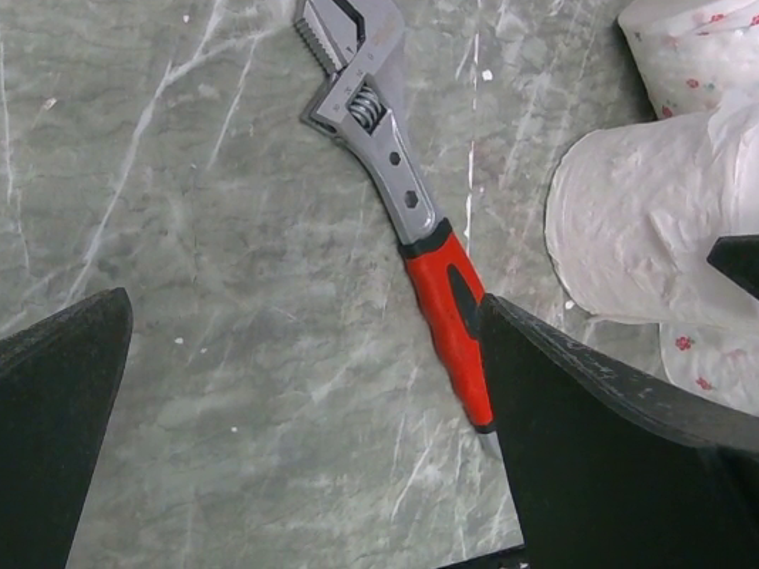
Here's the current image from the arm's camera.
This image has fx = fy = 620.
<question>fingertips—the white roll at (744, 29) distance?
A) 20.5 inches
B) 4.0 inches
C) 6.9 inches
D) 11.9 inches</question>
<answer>D)</answer>
